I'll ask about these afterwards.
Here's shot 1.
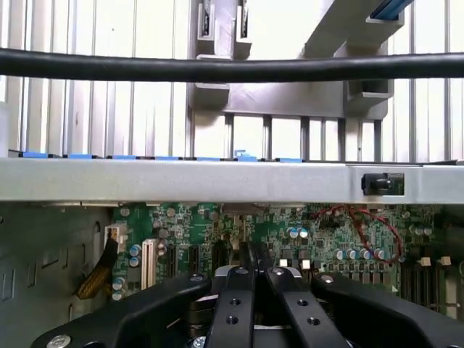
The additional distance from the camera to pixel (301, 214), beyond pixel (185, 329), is 17.1 cm.
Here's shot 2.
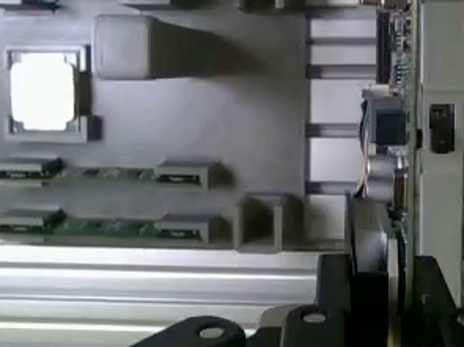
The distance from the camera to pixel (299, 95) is 40.9 cm.
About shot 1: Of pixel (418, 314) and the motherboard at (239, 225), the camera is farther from the motherboard at (239, 225).
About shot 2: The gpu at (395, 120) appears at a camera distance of 14.6 cm.
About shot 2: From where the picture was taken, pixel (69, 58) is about 42.6 cm away.
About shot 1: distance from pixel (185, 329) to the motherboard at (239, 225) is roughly 16.9 cm
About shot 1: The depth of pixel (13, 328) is 14.3 cm.
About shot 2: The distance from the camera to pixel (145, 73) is 28.3 cm.
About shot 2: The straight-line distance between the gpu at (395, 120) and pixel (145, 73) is 16.1 cm.
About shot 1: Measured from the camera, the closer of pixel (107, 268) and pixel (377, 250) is pixel (107, 268).
